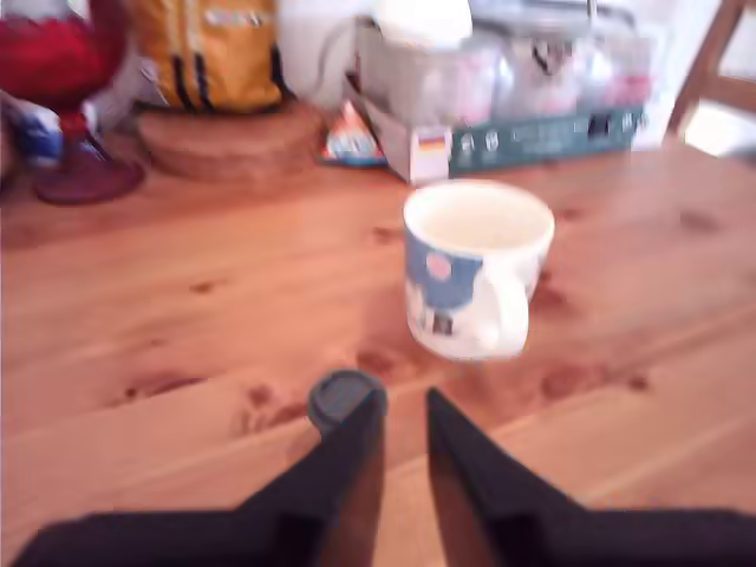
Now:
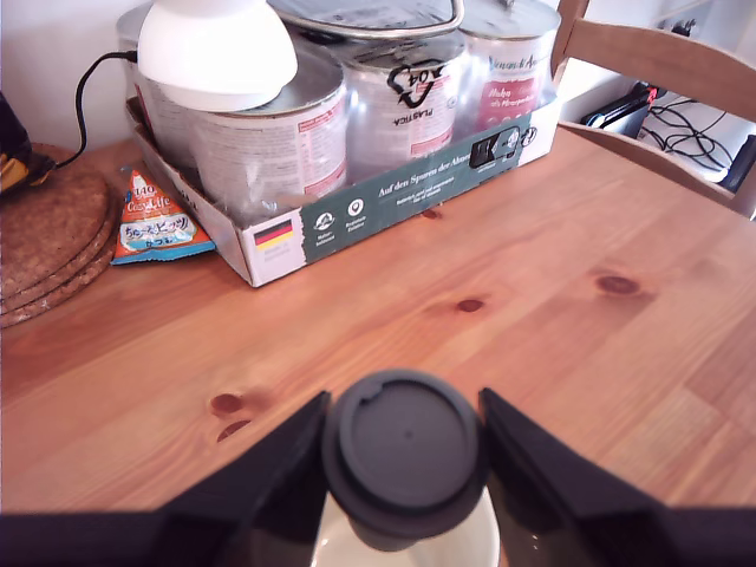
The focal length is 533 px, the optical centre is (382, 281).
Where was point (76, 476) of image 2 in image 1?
[287, 246]
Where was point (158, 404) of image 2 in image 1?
[340, 227]
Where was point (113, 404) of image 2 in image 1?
[312, 223]
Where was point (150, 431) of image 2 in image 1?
[333, 237]
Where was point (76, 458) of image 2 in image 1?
[288, 239]
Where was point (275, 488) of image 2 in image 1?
on the gripper
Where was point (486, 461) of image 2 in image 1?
on the gripper
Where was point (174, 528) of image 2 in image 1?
on the gripper
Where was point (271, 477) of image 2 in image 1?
on the gripper
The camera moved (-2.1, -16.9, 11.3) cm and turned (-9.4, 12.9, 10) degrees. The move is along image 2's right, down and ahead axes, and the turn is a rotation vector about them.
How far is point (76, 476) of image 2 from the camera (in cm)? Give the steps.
Same point in image 1: (287, 246)
Lens distortion: small
With the camera's turn undone = (287, 246) rotated by (9.4, -12.9, -10) degrees = (139, 181)
Shift in y = 181 - 476 = -295 px
Pixels from centre = 181 - 281 = -100 px
Depth = (focal length * move down - pixels from centre * move ahead) / shift = (533 * (-16.9) - (-100) * 11.3) / (-295) = (-9007.7 - (-1130)) / (-295) = -7877.7 / (-295) = 26.7 cm
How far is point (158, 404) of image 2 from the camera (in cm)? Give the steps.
Same point in image 1: (340, 227)
Lens distortion: small
With the camera's turn undone = (340, 227) rotated by (9.4, -12.9, -10) degrees = (194, 152)
Shift in y = 152 - 404 = -252 px
Pixels from centre = 152 - 281 = -129 px
Depth = (focal length * move down - pixels from centre * move ahead) / shift = (533 * (-16.9) - (-129) * 11.3) / (-252) = (-9007.7 - (-1457.7)) / (-252) = -7550 / (-252) = 30.0 cm
